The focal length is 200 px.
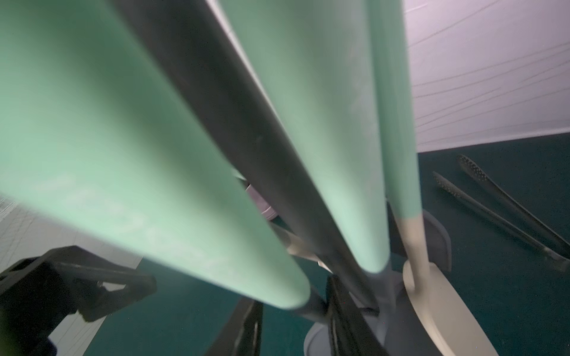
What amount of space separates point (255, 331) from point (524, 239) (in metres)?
0.389

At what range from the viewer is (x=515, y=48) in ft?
0.897

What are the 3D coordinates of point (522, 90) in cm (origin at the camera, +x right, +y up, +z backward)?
(35.5, 11.9, -30.6)

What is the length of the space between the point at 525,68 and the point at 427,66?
12.5 cm

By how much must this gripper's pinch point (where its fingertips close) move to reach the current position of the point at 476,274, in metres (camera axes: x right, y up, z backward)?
(0.257, -0.082, -0.184)

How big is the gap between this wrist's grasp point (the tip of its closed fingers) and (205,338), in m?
0.436

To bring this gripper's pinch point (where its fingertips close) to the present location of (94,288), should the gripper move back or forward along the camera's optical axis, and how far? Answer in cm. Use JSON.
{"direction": "forward", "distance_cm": 7.4}

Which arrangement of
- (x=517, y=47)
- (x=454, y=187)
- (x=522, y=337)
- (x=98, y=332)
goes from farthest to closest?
(x=98, y=332) > (x=454, y=187) > (x=517, y=47) > (x=522, y=337)

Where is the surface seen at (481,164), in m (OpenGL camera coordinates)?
(0.343, 0.015, -0.361)

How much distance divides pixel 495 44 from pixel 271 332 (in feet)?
1.778

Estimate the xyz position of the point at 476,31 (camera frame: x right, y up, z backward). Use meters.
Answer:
(0.253, 0.181, -0.273)

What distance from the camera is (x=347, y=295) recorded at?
0.269 ft

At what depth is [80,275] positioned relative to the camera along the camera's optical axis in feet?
0.512

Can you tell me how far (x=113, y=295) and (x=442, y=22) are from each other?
480 mm

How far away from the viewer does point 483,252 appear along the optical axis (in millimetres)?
289

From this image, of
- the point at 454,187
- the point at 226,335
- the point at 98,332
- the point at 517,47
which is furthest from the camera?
the point at 98,332

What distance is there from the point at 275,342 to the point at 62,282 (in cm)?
30.8

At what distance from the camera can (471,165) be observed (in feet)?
1.202

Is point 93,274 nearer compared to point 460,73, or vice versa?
point 93,274

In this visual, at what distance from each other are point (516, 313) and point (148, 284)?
41.5 centimetres

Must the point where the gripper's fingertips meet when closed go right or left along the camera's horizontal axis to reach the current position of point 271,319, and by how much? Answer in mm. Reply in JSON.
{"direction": "left", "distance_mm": 38}

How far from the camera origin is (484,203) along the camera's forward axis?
1.057ft

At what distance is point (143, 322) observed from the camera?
498mm

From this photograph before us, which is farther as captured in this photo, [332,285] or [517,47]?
[517,47]

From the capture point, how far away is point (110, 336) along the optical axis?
523mm

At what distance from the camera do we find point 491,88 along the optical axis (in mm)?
317

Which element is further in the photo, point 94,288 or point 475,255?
point 475,255
